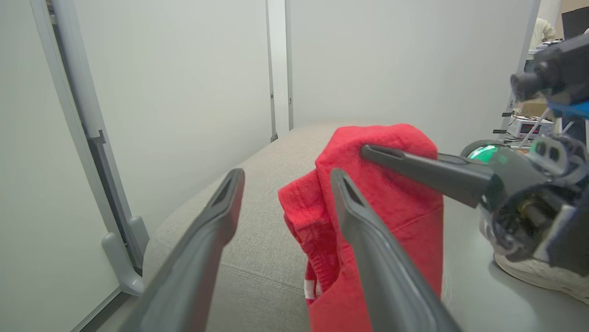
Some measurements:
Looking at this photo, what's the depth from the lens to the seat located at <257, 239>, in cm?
37.7 cm
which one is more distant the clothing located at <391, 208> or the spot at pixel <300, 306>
the spot at pixel <300, 306>
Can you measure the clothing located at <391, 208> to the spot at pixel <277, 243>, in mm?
242 mm
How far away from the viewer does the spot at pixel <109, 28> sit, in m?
0.531 m
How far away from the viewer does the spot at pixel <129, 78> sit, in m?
0.595 m
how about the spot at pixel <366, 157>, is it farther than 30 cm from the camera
no
